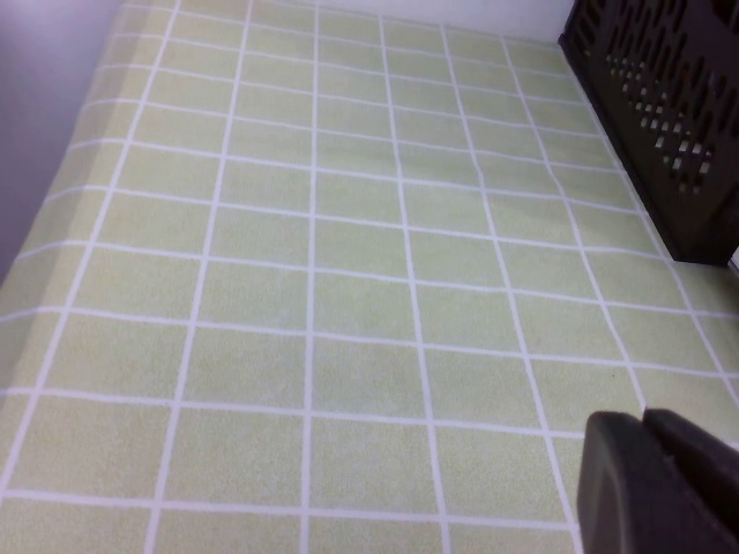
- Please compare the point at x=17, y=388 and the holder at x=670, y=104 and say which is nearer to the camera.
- The nearer one is the point at x=17, y=388.
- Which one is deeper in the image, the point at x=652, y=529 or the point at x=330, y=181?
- Looks like the point at x=330, y=181.
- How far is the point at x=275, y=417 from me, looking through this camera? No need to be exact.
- 264 millimeters from the camera.
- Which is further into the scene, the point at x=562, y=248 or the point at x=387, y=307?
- The more distant is the point at x=562, y=248.
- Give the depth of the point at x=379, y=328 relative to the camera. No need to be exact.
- 306 millimeters or so.
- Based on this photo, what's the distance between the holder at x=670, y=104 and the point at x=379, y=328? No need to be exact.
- Close to 232 millimeters.
